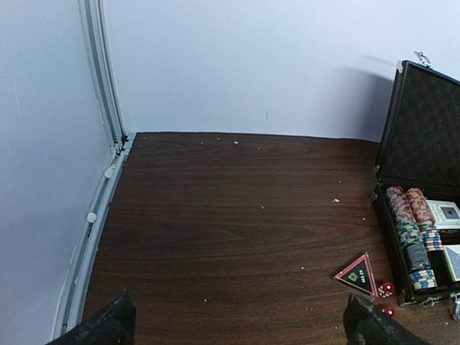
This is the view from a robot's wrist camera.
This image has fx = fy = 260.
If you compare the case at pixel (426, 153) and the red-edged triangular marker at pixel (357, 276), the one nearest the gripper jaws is the red-edged triangular marker.
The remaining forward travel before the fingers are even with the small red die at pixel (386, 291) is one hundred thirty-four millimetres.
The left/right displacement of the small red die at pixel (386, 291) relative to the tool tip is one hundred ninety-five millimetres right.
